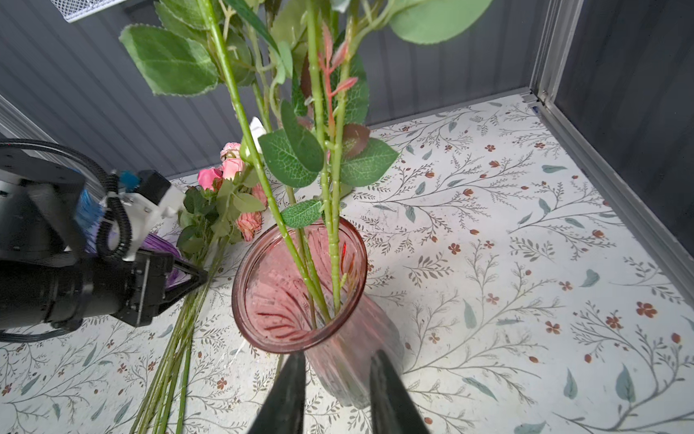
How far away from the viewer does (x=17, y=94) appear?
1.972 ft

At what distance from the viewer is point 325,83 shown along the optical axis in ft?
0.43

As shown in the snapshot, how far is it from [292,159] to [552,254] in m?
0.37

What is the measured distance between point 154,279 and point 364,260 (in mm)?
229

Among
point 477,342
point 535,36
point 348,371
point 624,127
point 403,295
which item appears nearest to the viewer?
point 348,371

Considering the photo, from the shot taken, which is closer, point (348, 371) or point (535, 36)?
point (348, 371)

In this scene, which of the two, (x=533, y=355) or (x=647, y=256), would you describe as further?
(x=647, y=256)

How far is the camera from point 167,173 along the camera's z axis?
783 millimetres

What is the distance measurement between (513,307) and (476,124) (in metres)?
0.35

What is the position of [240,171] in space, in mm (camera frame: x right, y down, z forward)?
(-207, -83, 520)

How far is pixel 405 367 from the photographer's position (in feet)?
1.09

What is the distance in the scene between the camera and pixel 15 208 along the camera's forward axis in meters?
0.18

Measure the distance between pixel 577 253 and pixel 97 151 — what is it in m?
1.06

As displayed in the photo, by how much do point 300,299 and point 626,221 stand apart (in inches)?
17.15

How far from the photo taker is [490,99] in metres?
0.59

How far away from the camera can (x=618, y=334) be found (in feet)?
0.99

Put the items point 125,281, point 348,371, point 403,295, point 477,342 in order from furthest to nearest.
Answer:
point 403,295
point 477,342
point 125,281
point 348,371

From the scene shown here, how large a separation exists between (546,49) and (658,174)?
0.967 feet

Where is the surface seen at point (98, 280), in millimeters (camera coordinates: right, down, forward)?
(-231, 55, 246)

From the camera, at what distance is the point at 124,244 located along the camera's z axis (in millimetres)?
270

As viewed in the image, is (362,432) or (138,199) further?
(362,432)

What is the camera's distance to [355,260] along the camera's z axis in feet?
0.63

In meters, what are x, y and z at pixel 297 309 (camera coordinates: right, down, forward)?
(-0.042, 0.072, 0.230)
